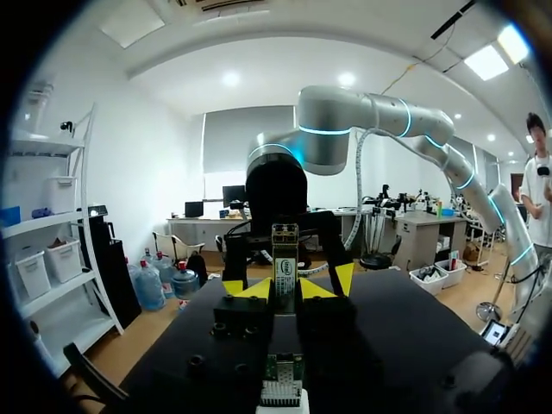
Using depth, how far is pixel (x=241, y=173) from pixel (x=391, y=146)? (in m) A rough figure will do. It comes to 2.6m.
What is the distance between the camera and pixel (x=166, y=272)? (in m) A rough figure will do. I'd estimate 1.5m.
What distance is pixel (x=407, y=309) from the camera at? (in m) A rough figure will do. About 0.3m.
How far away does pixel (x=241, y=173) sit from the point where this was shot? (in m) A rough figure will do. Close to 2.9m.
Depth ordering question: pixel (x=415, y=99) in front of pixel (x=391, y=146) relative to the camera? Write 1 for yes and 0 for no. 1
Depth of pixel (x=253, y=115) from the viewer? (in m) A rough figure will do. Its depth is about 2.8m.
Report the depth value at pixel (x=179, y=180). (in m) A rough figure will do. Looks like 2.7m.
